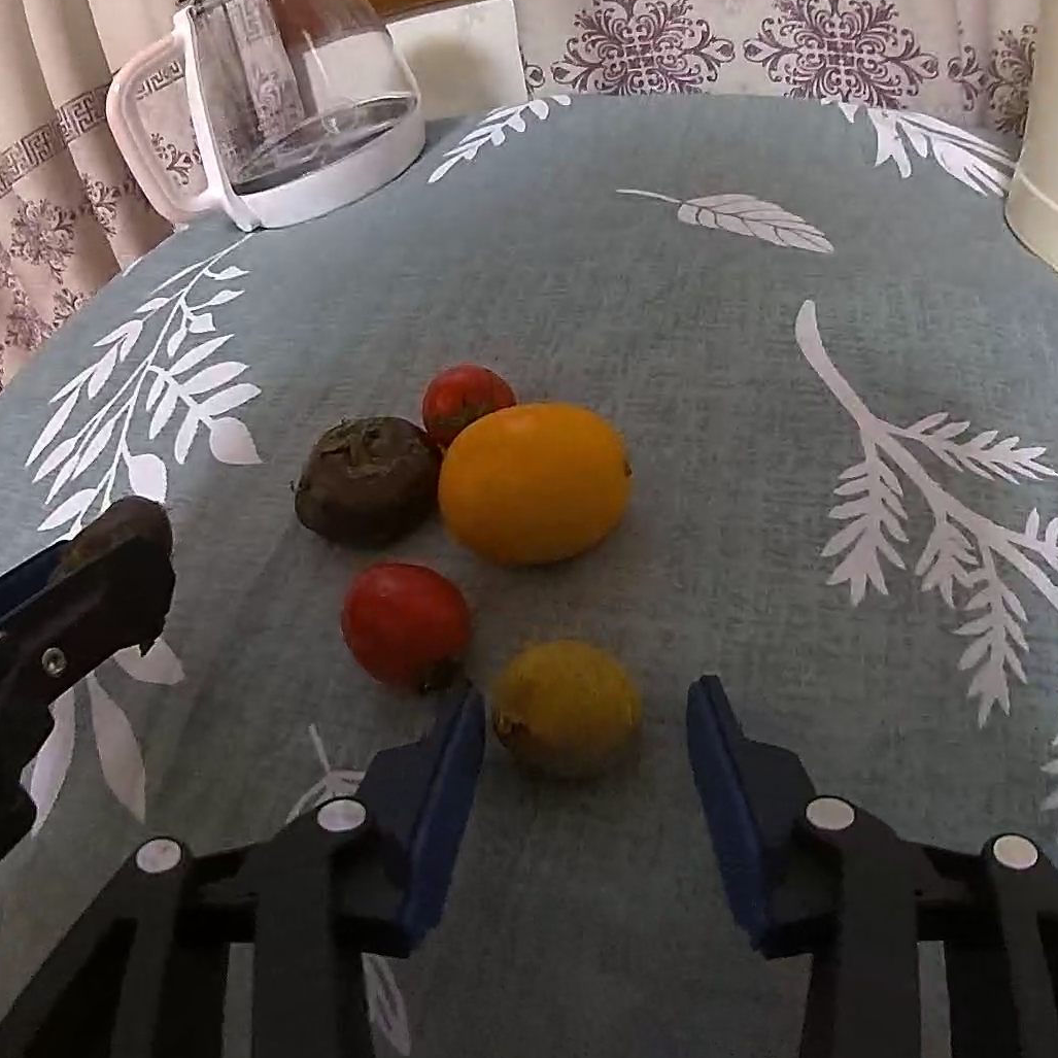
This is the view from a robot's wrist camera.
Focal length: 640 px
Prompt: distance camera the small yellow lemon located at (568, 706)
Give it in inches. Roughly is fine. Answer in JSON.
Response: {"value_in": 4}

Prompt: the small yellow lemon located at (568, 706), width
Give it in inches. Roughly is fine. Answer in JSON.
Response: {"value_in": 1}

